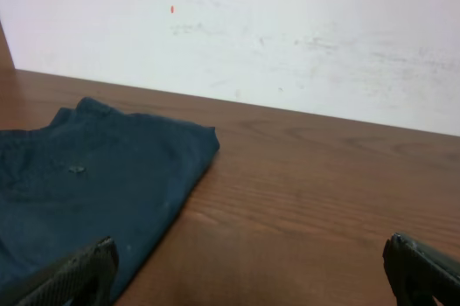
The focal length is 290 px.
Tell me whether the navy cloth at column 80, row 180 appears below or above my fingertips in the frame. above
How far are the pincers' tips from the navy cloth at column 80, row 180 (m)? 0.282
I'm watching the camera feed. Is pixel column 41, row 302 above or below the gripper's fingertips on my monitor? below
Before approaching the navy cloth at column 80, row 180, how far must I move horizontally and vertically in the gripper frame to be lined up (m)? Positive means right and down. (-0.187, 0.094)
